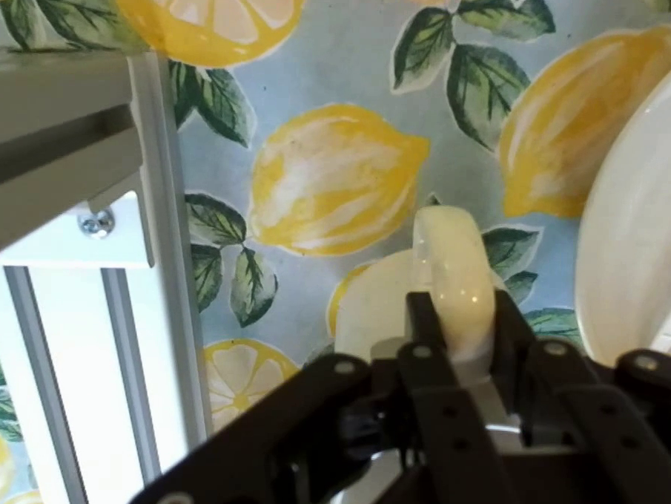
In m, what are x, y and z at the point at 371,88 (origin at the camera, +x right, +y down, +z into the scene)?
(0.015, -0.068, 0.229)

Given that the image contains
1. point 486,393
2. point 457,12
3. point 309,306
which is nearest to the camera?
point 486,393

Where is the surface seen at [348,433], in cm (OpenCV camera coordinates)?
(0.3, 4.0, 11.9)

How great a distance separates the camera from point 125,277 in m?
0.23

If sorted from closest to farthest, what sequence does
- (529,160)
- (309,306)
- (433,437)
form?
(433,437)
(529,160)
(309,306)

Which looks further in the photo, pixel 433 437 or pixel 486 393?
pixel 486 393

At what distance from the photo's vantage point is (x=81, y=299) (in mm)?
232

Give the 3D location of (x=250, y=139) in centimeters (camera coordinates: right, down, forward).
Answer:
(-3.7, -4.9, 24.2)

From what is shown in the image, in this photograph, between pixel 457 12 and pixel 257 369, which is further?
pixel 257 369

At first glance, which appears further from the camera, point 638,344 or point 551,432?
point 638,344

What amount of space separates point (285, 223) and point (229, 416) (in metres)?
0.12

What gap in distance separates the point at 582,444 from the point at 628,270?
0.574 feet

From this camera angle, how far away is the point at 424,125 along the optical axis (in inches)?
9.17

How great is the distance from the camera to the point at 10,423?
0.31 m

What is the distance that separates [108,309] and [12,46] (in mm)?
117

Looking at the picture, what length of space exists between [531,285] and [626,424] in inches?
6.84

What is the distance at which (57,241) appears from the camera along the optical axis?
0.701ft

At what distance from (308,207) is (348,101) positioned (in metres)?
0.05

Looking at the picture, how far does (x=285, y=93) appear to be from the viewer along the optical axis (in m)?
0.23

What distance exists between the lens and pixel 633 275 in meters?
0.24

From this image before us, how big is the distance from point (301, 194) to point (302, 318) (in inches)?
2.56

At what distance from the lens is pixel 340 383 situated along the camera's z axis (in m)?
0.11

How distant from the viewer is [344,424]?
0.12m
